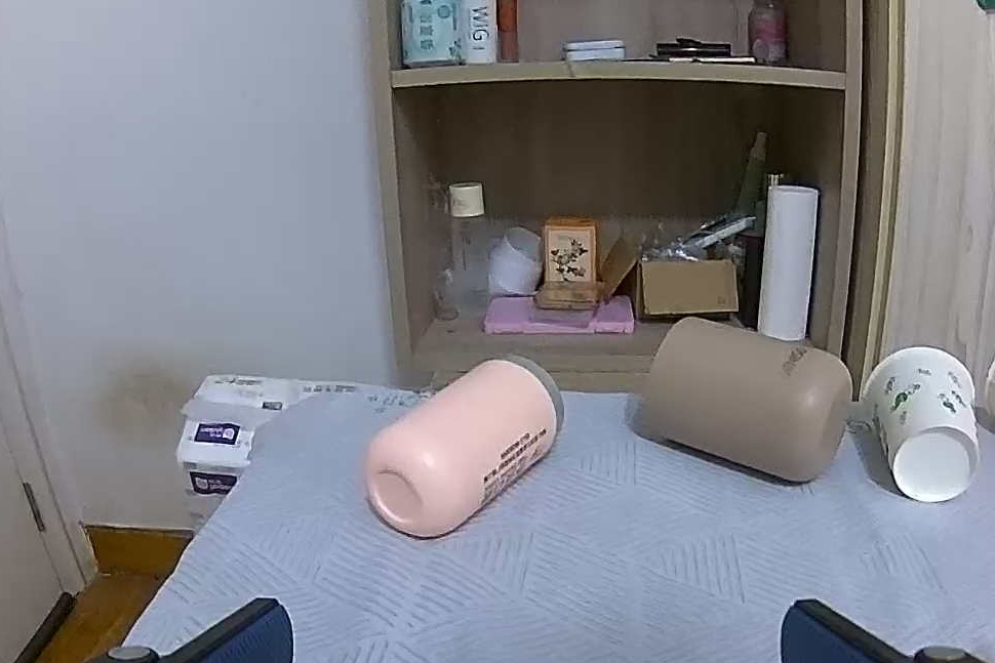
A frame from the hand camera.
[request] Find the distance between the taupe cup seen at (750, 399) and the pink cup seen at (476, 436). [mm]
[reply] 148 millimetres
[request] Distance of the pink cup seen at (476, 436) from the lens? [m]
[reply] 0.376 metres
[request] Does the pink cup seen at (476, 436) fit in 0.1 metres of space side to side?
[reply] Yes
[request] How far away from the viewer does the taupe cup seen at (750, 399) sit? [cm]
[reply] 40.0 centimetres
